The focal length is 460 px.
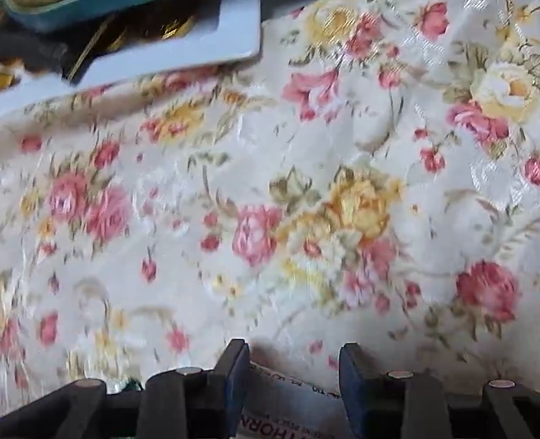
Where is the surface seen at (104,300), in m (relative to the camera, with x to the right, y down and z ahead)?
(-0.078, 0.037, 0.205)

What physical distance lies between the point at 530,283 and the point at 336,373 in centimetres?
8.3

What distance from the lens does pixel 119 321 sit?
0.657 feet

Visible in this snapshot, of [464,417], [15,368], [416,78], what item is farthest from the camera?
[15,368]

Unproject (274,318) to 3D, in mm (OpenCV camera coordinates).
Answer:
(2, 39, 182)

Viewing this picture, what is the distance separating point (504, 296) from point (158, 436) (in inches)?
5.53

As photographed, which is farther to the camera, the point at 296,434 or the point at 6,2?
the point at 6,2

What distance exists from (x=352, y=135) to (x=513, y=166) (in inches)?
2.73

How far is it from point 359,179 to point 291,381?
0.09m

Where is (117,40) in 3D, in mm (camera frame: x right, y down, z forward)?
(-88, -102, 240)

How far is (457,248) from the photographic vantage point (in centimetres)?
16.6

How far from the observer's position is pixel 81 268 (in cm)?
21.4

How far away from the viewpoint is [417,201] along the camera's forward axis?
0.573 ft

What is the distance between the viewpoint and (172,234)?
205 millimetres

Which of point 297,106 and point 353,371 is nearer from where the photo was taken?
point 353,371

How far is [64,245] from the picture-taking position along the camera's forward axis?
22.1 cm

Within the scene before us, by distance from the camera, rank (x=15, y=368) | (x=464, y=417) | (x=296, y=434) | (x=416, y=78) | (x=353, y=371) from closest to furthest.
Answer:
(x=464, y=417) → (x=353, y=371) → (x=296, y=434) → (x=416, y=78) → (x=15, y=368)

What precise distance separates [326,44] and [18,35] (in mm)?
191

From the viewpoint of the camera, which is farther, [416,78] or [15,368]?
[15,368]

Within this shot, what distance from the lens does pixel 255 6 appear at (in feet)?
0.69

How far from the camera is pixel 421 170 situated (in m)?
0.18

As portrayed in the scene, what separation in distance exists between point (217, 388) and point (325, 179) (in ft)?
0.37

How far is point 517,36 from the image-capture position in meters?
0.18
